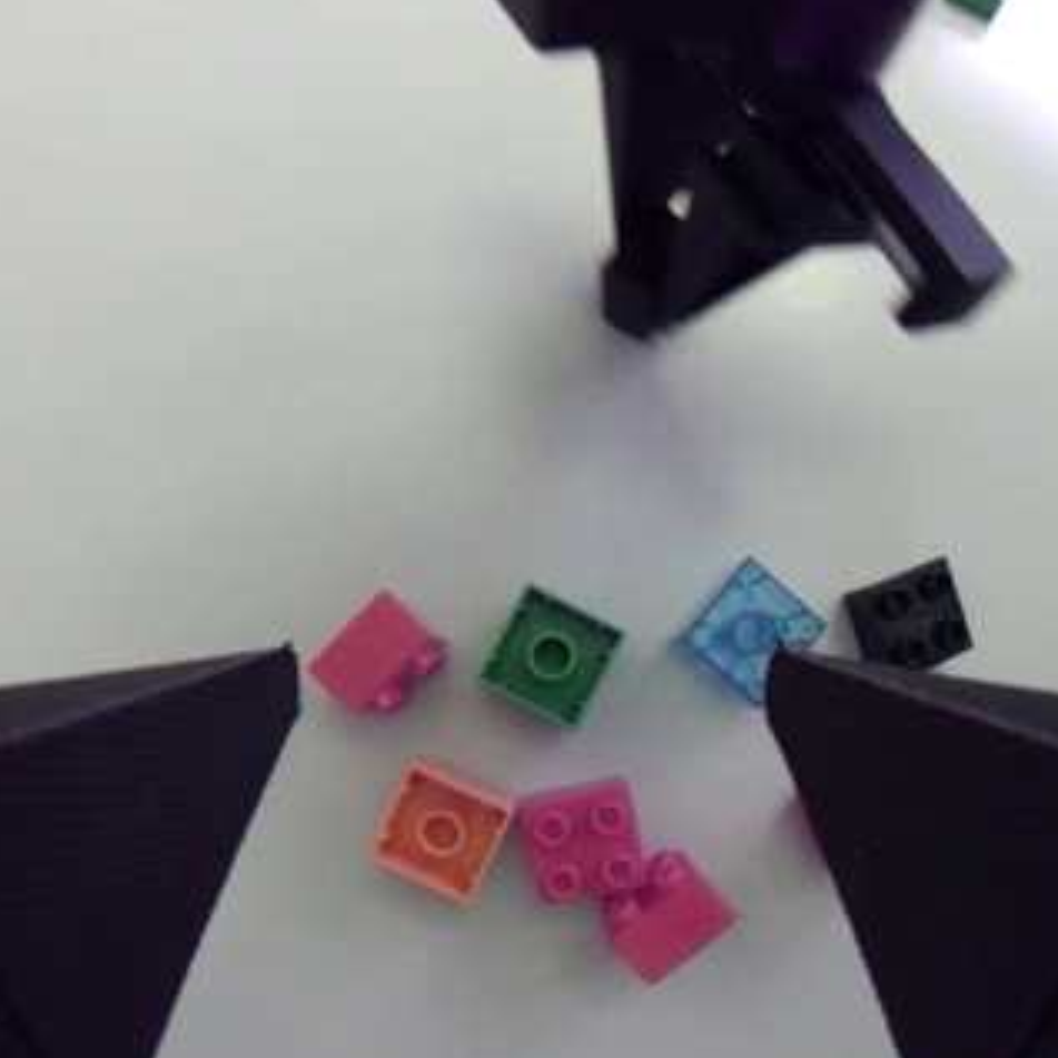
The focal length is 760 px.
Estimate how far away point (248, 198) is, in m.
0.27
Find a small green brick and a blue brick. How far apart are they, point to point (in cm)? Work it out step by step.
Small green brick: at (549, 659), depth ≈ 21.0 cm
Blue brick: at (755, 622), depth ≈ 20.5 cm
Difference in the image plane ≈ 5.9 cm
Depth difference = 21.0 - 20.5 = 0.5 cm
Total distance = √(difference in the image plane² + depth difference²) = √(5.9² + 0.5²) = 5.9 cm
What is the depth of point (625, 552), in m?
0.23
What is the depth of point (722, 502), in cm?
23.6
